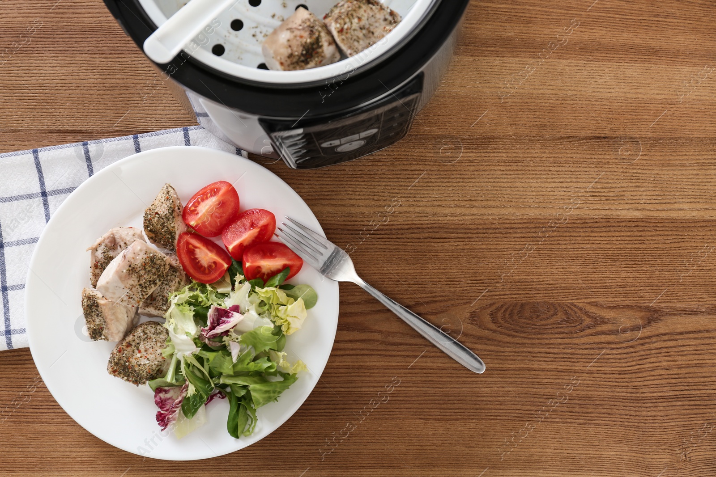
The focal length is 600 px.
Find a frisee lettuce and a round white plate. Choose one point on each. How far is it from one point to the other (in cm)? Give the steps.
Frisee lettuce: pixel (231, 346), depth: about 51.5 cm
Round white plate: pixel (89, 357), depth: about 53.9 cm
Difference in the image plane: about 13.2 cm
Depth difference = 53.9 - 51.5 = 2.4 cm
Total distance = sqrt(difference in the image plane^2 + depth difference^2) = sqrt(13.2^2 + 2.4^2) = 13.4 cm
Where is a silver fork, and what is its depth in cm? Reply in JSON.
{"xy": [347, 272], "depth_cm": 54.2}
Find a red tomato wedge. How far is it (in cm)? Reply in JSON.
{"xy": [212, 208], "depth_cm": 51.2}
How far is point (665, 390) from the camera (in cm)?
60.7
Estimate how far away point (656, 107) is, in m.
0.585
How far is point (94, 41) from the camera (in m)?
0.558
